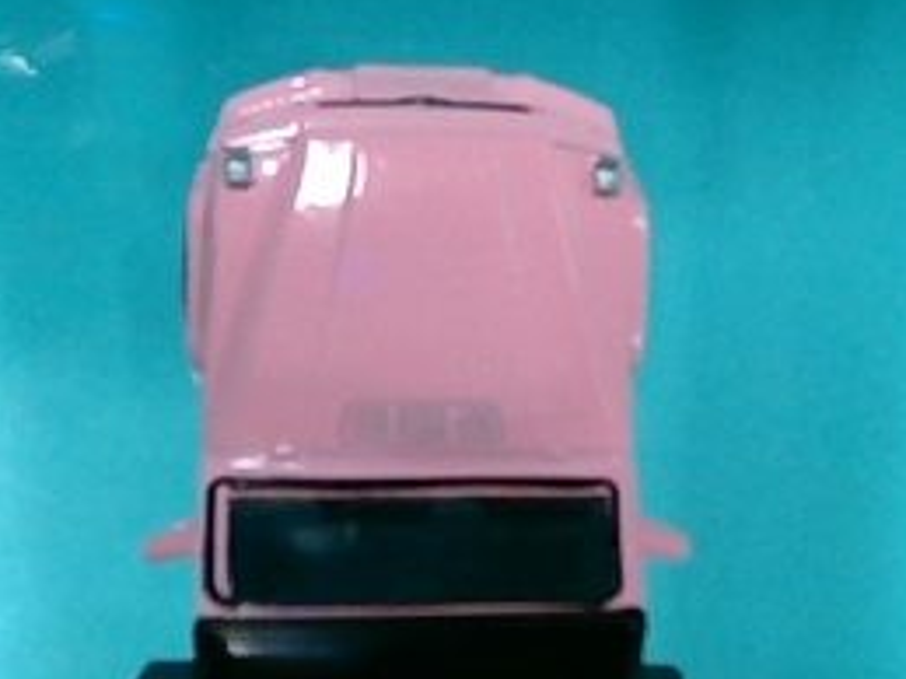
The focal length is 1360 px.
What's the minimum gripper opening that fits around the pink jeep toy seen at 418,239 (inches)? about 2 in
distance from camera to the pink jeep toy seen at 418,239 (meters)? about 0.15 m
